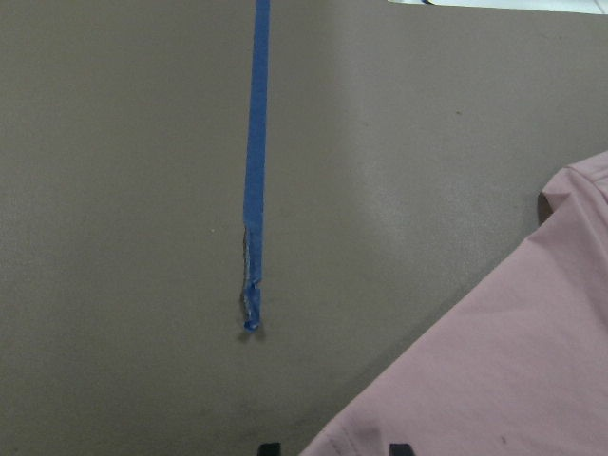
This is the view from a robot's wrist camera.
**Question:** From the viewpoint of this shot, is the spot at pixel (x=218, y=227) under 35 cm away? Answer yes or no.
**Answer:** yes

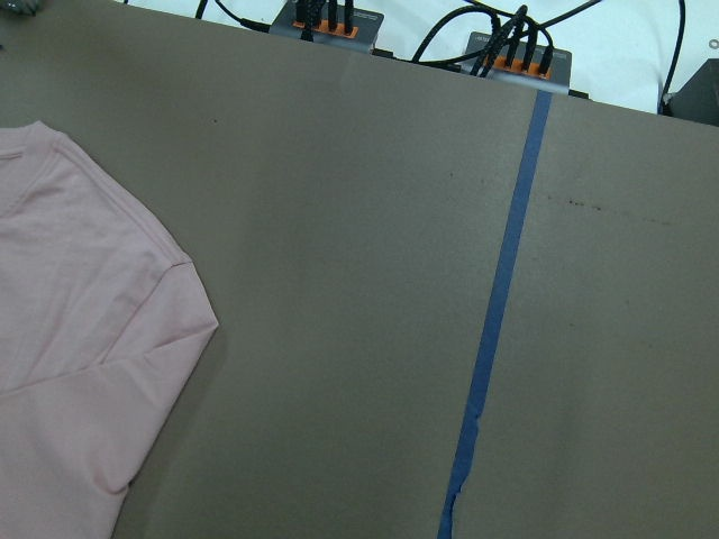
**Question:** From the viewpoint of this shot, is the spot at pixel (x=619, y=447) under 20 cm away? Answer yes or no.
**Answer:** no

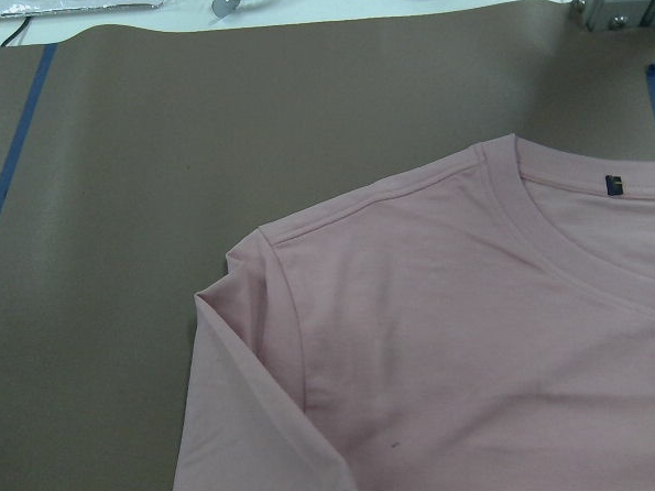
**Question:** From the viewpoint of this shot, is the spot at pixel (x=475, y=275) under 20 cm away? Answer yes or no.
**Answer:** no

